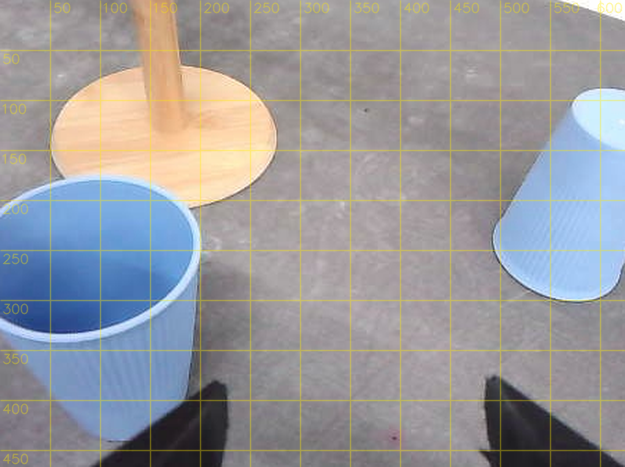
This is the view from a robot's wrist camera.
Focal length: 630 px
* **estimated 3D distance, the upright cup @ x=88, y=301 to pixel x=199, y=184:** 0.131 metres
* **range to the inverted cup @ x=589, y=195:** 0.328 metres
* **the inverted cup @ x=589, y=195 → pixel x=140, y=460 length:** 0.297 metres
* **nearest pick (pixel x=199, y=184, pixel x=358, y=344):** pixel x=358, y=344
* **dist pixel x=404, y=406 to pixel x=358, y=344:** 0.044 metres
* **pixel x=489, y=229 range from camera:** 0.416 metres
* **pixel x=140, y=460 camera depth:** 0.092 metres
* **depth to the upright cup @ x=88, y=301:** 0.310 metres
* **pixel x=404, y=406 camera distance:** 0.323 metres
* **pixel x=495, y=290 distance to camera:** 0.380 metres
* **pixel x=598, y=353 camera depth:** 0.353 metres
